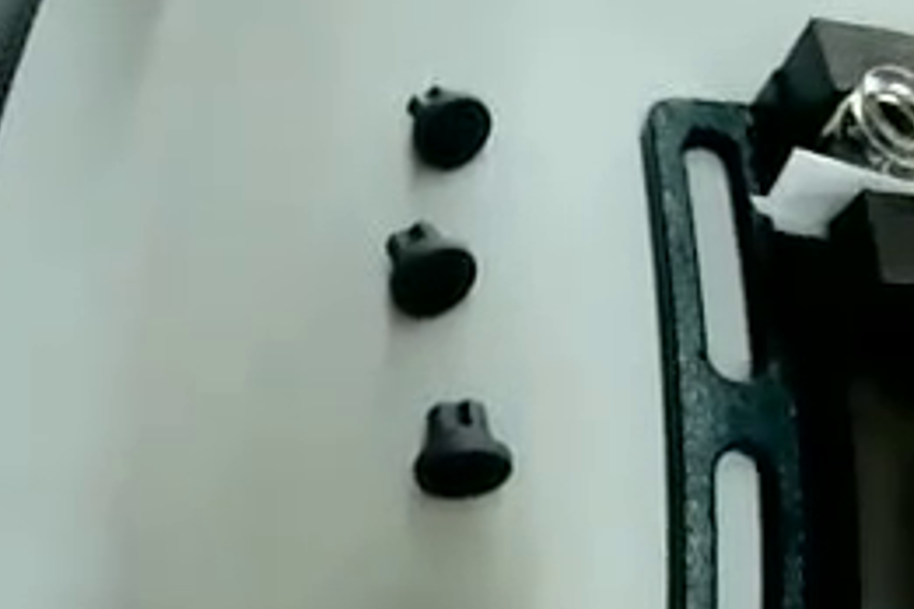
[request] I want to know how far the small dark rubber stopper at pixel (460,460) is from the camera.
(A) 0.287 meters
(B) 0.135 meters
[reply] (B)
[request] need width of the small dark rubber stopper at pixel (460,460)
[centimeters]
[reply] 1.6 centimeters
